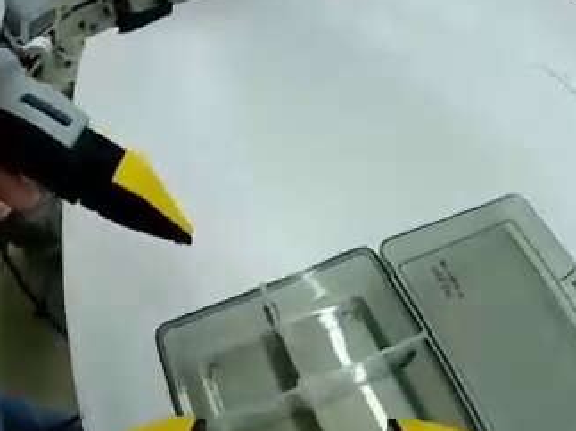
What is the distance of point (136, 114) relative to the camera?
37.1cm

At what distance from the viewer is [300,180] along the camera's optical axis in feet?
0.93

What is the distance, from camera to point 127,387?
195 mm

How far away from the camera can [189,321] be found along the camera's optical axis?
0.17 metres

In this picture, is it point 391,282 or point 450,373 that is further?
point 391,282

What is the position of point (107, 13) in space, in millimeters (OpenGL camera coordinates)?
(-1719, 2020, -2982)

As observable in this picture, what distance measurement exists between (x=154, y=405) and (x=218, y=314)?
0.07 meters

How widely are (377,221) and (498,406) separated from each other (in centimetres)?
14.5

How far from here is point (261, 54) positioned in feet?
1.38

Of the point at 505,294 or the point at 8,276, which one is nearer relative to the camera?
the point at 505,294

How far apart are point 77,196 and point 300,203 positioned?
0.521 feet

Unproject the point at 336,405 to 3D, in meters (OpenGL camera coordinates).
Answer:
(0.026, -0.100, -0.180)

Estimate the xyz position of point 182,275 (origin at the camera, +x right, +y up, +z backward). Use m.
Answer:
(-0.070, -0.039, -0.242)

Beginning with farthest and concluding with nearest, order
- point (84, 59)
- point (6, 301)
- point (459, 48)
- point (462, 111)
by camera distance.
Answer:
point (6, 301)
point (84, 59)
point (459, 48)
point (462, 111)

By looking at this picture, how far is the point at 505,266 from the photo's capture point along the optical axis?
0.20 metres

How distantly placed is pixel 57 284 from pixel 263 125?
3.813 ft

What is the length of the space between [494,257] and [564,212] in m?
0.11

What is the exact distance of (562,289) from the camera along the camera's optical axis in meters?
0.19

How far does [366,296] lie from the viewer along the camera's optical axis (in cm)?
20.7

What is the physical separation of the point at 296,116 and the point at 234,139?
0.199ft

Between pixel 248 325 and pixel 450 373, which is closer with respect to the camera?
pixel 450 373

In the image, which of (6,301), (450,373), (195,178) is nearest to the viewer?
(450,373)

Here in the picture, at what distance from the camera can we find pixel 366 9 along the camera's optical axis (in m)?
0.50
